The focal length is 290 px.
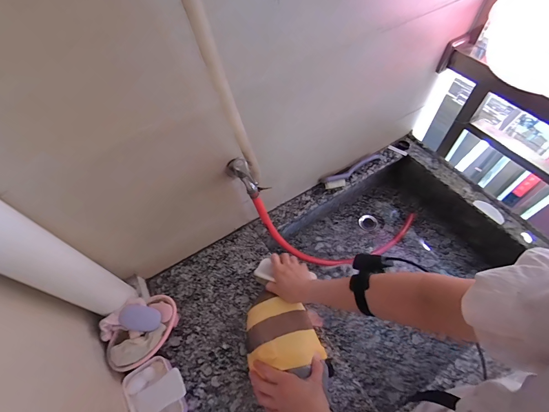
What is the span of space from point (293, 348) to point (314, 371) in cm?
5.5

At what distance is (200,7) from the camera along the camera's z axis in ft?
0.889

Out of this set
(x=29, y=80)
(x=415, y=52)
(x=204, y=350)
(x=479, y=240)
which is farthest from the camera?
(x=479, y=240)

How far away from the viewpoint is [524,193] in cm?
78.0

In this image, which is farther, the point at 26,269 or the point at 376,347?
the point at 376,347

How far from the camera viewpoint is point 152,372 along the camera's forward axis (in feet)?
1.965

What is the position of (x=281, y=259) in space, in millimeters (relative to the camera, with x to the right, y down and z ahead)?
(17, 130, 708)

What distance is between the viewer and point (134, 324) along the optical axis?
58.8 cm

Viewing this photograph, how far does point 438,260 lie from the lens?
893 millimetres

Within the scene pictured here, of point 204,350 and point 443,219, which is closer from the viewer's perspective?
point 204,350

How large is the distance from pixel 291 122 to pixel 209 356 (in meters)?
0.771

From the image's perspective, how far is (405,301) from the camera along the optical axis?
410 mm

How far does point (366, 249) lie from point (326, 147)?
1.344ft

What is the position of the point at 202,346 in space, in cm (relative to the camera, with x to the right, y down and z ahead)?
(-15.9, 31.1, 64.8)

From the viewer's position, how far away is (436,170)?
892 millimetres

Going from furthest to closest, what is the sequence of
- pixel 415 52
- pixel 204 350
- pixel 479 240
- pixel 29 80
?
pixel 479 240 → pixel 415 52 → pixel 204 350 → pixel 29 80

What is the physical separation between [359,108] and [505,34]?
445mm

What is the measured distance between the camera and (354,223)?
38.70 inches

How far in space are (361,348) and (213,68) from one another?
0.753 metres

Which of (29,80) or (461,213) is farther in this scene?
(461,213)

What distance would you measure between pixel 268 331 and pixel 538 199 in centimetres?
75.5

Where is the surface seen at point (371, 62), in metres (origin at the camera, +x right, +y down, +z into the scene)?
(0.272, -0.401, 0.815)

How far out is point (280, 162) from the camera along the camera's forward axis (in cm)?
113.7
